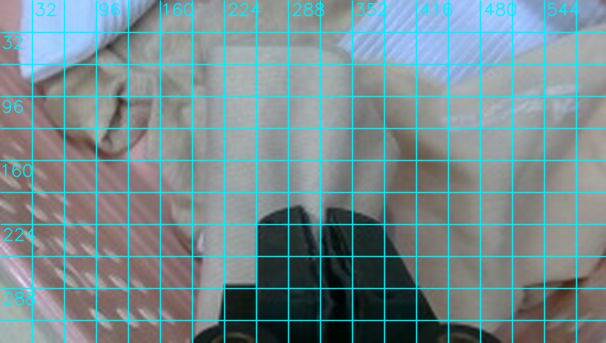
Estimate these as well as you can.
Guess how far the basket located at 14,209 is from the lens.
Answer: 6.1in
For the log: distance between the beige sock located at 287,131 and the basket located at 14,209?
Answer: 3.4in
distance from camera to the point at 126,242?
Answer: 8.4in
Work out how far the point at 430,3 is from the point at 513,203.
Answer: 3.5in
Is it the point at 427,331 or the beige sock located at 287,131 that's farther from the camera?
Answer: The beige sock located at 287,131
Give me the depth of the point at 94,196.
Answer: 8.7in
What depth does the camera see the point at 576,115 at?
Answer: 6.7in
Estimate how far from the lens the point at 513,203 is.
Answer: 6.3in
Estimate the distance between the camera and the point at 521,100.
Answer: 6.6in
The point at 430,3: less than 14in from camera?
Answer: Yes
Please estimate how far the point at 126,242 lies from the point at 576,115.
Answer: 6.3in
